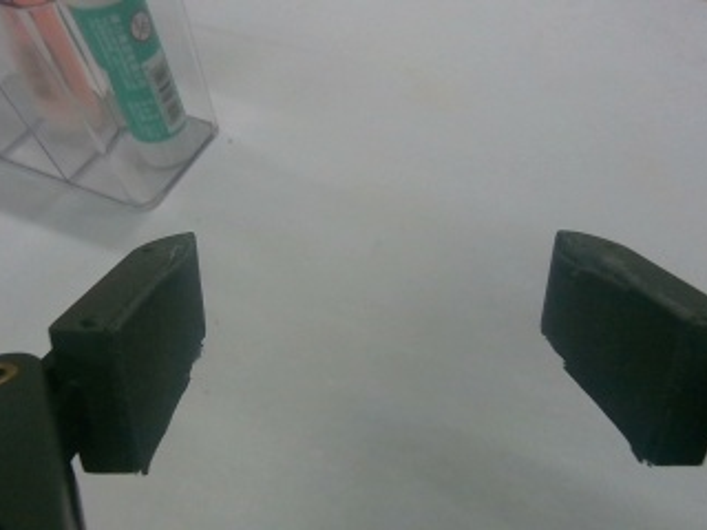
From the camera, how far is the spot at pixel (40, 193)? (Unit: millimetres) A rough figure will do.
203 millimeters

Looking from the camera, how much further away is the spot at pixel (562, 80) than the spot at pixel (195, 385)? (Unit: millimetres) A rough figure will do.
89 millimeters

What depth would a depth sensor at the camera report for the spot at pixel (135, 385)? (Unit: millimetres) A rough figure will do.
71 millimeters

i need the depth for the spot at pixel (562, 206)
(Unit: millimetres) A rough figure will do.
199 millimeters

